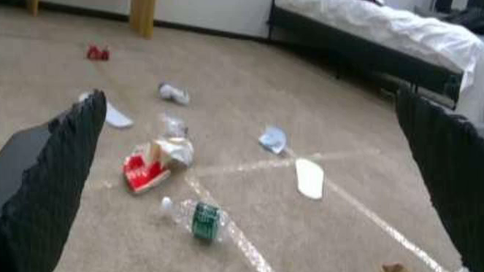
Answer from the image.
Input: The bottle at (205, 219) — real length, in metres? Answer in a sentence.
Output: The object referred to as the bottle at (205, 219) is roughly 0.184 m long.
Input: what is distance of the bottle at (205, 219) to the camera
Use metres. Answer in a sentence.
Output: The bottle at (205, 219) is at a depth of 0.858 m.
